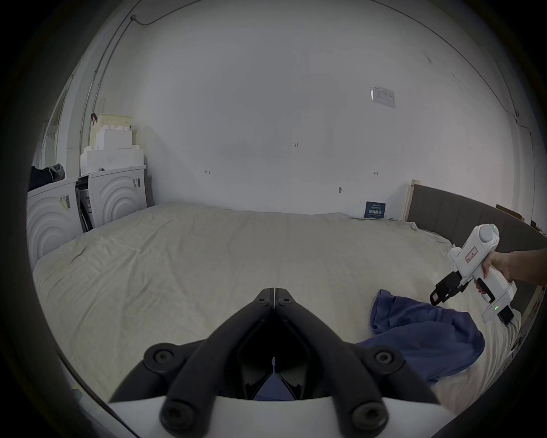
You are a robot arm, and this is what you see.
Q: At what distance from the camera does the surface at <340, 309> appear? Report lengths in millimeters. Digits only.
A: 311
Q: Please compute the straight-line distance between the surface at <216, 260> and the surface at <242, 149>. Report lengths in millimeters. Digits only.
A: 840
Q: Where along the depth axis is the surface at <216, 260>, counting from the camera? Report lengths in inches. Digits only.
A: 18.7
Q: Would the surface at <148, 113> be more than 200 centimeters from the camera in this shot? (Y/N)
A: N
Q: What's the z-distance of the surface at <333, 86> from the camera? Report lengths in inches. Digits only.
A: 32.9
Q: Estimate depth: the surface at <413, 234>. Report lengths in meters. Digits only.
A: 0.687
